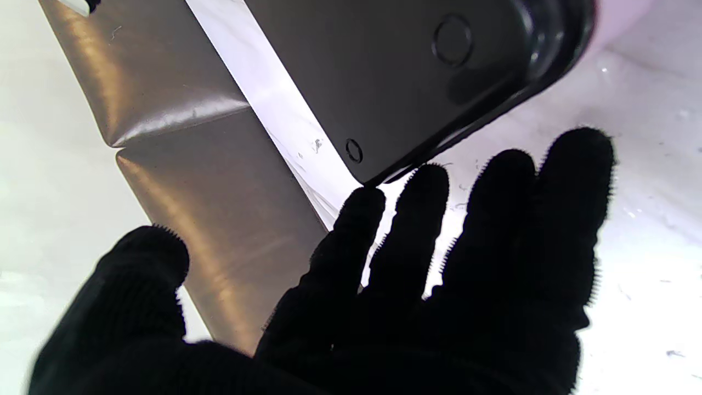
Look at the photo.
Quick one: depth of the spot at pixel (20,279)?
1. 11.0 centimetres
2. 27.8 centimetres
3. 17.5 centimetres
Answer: 2
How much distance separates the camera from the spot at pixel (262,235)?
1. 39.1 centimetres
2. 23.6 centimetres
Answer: 1
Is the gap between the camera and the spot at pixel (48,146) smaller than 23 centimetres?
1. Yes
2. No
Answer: 2
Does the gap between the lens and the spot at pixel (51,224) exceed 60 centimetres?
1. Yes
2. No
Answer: 2
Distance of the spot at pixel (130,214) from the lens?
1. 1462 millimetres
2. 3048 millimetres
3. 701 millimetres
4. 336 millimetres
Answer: 4
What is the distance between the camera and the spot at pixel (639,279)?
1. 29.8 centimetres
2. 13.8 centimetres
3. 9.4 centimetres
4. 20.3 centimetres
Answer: 2
